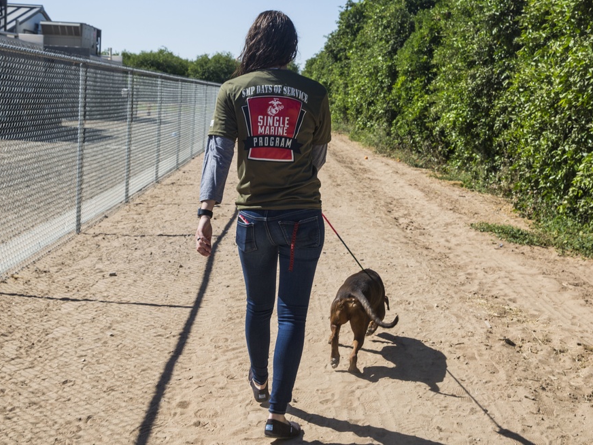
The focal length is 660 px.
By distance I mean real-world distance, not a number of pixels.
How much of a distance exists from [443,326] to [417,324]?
205 mm

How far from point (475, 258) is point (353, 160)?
11.6 meters

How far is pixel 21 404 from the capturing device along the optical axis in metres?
3.59

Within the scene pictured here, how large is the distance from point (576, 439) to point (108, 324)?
3224 mm

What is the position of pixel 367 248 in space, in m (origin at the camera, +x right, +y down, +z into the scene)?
(0.83, 0.30, 7.76)

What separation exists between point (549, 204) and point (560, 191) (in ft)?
1.75

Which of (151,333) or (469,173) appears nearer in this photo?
(151,333)

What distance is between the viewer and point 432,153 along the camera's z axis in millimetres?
16861

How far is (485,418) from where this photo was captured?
376 centimetres

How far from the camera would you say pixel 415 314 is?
5.49 metres

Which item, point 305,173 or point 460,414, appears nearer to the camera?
point 305,173

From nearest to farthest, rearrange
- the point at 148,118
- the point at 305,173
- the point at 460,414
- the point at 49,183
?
the point at 305,173 → the point at 460,414 → the point at 49,183 → the point at 148,118

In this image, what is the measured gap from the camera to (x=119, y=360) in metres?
4.30

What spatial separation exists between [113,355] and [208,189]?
1.84 m

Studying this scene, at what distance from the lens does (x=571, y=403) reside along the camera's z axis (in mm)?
4017

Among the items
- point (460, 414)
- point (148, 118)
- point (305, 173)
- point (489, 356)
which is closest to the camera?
point (305, 173)

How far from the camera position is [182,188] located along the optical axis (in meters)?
12.1

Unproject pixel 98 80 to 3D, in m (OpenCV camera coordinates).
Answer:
(-2.48, -1.78, 8.25)

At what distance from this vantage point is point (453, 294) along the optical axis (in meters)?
6.11

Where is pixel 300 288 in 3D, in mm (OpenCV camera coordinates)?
(18, 319, 3178)

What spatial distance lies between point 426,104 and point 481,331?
12150mm

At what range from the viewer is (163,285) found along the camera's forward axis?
6035 mm

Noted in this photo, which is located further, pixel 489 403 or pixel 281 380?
pixel 489 403
